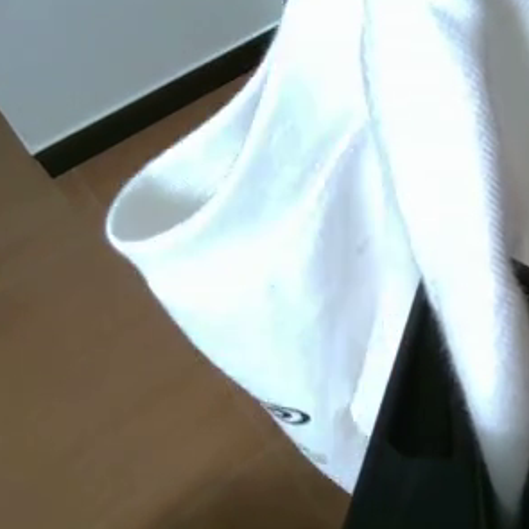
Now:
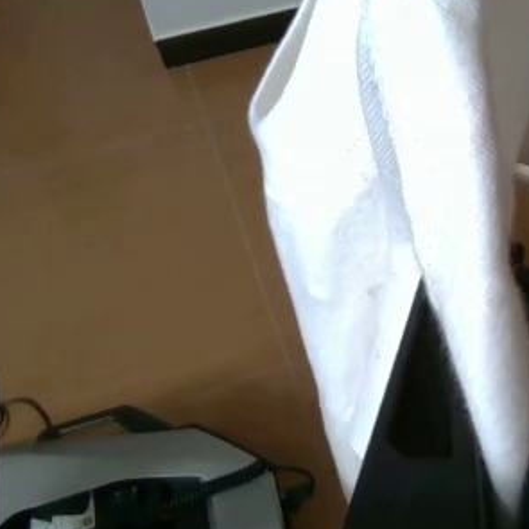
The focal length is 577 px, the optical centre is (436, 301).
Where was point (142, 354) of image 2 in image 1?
[121, 483]
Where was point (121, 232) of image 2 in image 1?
[58, 364]
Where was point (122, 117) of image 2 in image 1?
[21, 242]
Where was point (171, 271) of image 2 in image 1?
[124, 389]
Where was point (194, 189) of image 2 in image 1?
[121, 297]
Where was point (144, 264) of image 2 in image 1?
[93, 390]
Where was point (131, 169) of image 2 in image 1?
[48, 295]
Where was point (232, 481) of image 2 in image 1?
out of view
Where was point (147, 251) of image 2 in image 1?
[93, 376]
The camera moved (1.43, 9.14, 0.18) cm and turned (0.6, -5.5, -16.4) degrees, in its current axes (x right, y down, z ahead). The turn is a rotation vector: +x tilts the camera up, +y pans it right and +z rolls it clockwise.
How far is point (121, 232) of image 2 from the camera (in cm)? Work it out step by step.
In image 1: (58, 364)
Lens distortion: too large to triangulate
Estimated depth ≈ 135.0 cm
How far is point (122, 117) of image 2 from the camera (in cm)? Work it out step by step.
In image 1: (21, 242)
Lens distortion: too large to triangulate
Estimated depth ≈ 152.4 cm
